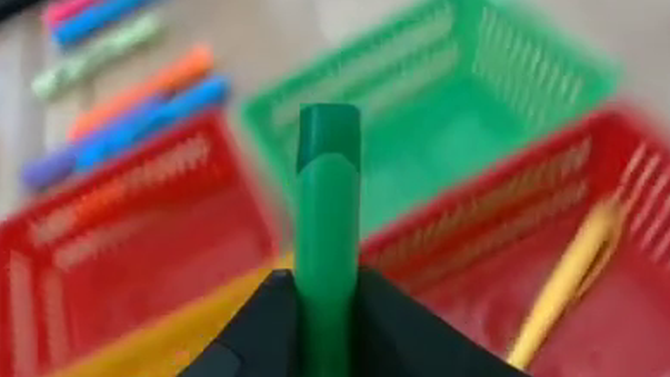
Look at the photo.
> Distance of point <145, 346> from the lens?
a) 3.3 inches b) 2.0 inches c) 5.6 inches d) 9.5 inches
d)
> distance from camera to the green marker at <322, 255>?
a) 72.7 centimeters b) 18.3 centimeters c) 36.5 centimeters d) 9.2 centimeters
d)
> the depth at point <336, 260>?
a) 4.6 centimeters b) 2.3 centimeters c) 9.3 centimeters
c)
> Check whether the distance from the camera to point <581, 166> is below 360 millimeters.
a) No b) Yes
b)
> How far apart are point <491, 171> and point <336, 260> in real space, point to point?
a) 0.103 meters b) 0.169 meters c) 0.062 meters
b)
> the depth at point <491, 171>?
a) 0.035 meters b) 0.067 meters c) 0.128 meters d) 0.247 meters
d)
